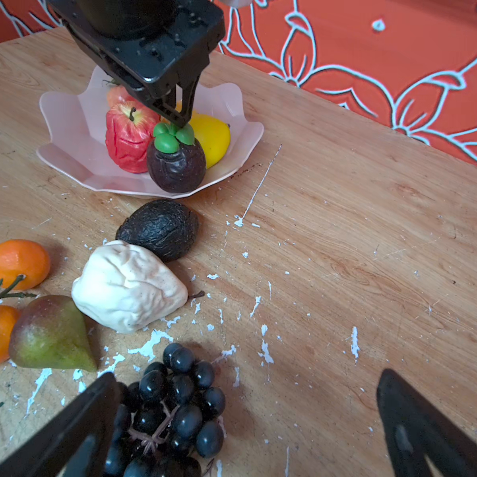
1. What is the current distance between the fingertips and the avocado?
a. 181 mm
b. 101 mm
a
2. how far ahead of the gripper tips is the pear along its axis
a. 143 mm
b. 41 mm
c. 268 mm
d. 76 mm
d
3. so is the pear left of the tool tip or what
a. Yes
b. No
a
